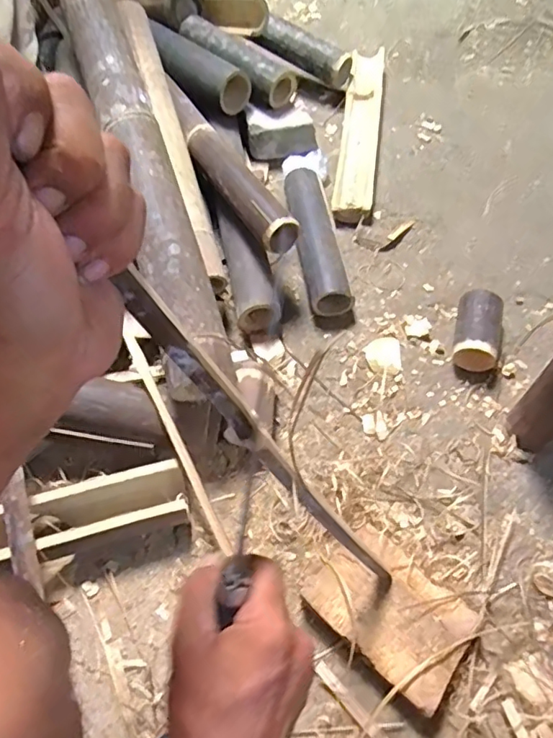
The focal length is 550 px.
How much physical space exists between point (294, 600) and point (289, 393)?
0.895 feet

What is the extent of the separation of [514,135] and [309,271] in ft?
1.689

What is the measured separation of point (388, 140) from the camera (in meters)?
1.002

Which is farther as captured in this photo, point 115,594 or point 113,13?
point 113,13

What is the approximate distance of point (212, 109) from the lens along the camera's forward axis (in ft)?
3.192

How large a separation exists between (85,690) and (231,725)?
1.323 feet

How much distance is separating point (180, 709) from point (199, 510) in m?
0.407

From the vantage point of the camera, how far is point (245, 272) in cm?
79.0

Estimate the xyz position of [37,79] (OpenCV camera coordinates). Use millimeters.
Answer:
(-74, -90, 171)

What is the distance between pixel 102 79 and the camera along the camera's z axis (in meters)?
0.783

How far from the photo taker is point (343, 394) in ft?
2.514

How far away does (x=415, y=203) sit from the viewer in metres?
0.933

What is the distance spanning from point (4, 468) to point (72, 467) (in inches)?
20.75

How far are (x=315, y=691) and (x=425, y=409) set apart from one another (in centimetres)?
36.8

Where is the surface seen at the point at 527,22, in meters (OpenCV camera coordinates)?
(0.535, -0.738, 1.173)

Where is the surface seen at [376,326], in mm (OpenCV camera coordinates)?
(149, -62, 815)

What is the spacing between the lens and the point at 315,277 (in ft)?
2.639

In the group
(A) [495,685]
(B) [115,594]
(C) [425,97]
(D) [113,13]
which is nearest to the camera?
(A) [495,685]

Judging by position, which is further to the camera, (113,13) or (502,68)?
(502,68)

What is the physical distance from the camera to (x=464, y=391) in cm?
75.7

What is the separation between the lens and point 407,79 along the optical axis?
1091 millimetres

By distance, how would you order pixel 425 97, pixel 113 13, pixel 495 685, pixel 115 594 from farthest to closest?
pixel 425 97, pixel 113 13, pixel 115 594, pixel 495 685

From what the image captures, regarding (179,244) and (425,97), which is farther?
(425,97)
